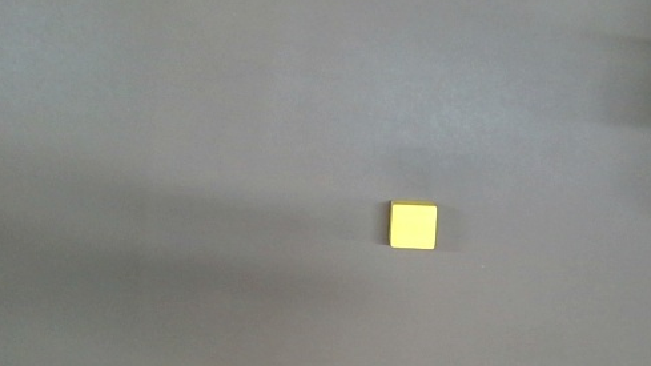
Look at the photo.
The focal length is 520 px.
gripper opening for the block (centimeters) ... 5
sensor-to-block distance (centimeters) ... 58
